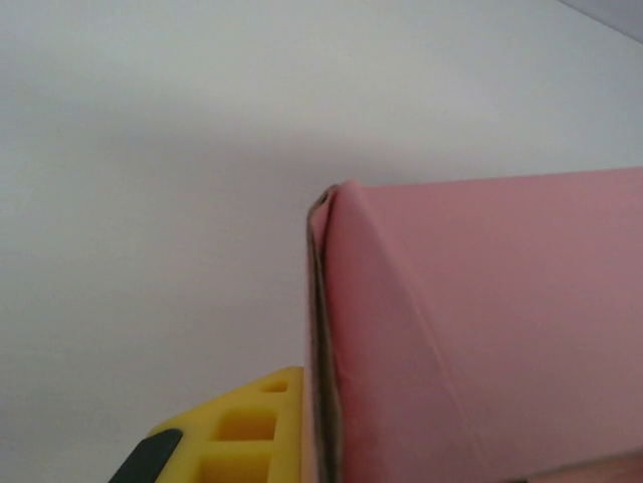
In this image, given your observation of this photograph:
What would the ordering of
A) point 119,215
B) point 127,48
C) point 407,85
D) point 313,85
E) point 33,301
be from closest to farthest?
point 33,301, point 119,215, point 127,48, point 313,85, point 407,85

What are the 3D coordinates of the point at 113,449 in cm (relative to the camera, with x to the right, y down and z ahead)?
(-7.7, 7.8, 14.7)

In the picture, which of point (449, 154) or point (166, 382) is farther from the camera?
point (449, 154)

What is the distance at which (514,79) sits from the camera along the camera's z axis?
1.133 ft

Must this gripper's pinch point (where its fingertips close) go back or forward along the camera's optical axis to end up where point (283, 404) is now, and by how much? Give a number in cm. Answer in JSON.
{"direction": "back", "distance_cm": 2.1}

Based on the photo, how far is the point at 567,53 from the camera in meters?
0.401

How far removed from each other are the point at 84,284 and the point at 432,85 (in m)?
0.268

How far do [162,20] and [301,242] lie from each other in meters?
0.155

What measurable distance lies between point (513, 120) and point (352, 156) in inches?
6.62

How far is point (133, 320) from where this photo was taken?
0.166 m

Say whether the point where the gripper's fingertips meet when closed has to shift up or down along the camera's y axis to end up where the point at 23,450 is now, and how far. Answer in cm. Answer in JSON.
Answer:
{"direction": "down", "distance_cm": 3.9}

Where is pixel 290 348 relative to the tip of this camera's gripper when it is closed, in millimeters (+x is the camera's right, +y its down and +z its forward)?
(-15, 16, 92)

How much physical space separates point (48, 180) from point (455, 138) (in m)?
0.252

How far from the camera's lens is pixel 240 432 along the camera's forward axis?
0.236 ft

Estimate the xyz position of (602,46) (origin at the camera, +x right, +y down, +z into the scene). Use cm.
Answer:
(31.9, -21.8, 43.7)

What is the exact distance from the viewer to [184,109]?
0.212 m

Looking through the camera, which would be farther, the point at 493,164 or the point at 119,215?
the point at 493,164

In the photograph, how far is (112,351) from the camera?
0.159 meters

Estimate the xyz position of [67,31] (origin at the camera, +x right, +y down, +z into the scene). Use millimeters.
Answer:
(-131, -109, 203)

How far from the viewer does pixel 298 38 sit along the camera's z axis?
0.264 m

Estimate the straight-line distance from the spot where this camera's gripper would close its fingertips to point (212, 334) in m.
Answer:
0.096

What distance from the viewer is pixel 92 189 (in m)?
0.179

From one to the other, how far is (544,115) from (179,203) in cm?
31.9

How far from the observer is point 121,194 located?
183 mm

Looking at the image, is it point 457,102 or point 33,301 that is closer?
point 33,301

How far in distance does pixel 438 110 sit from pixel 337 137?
96 millimetres

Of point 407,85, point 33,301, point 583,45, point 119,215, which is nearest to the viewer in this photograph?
point 33,301
